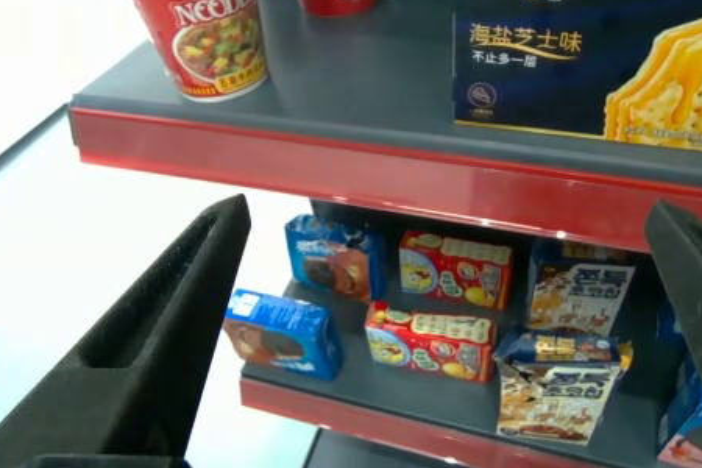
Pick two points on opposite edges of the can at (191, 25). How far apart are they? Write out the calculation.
True size ~ 6.9 cm
Edge pixels: (149, 31), (259, 16)
Size in the image = sqrt((259 - 149)**2 + (31 - 16)**2) = 111 px
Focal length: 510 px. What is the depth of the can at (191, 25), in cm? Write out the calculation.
Depth = focal length * true size / size in the image = 510 * 6.9 / 111 = 31.7 cm
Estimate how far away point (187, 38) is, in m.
0.32
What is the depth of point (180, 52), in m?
0.33
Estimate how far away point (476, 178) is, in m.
0.31
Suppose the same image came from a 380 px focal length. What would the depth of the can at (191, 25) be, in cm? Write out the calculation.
Depth = focal length * true size / size in the image = 380 * 6.9 / 111 = 23.6 cm
